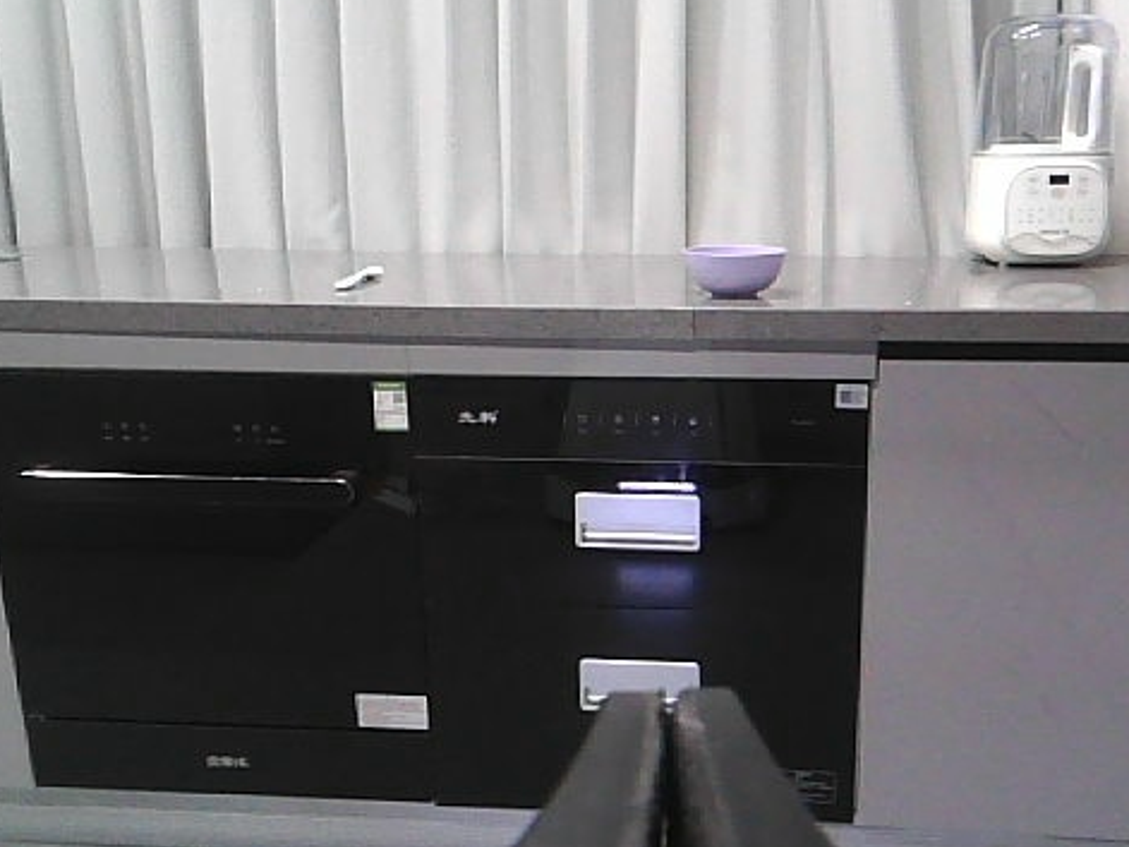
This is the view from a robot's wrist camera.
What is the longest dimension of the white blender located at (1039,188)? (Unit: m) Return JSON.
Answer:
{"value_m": 0.37}
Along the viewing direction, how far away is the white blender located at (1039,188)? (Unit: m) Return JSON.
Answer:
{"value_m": 1.77}
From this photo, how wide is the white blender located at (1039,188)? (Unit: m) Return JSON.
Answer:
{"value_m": 0.21}
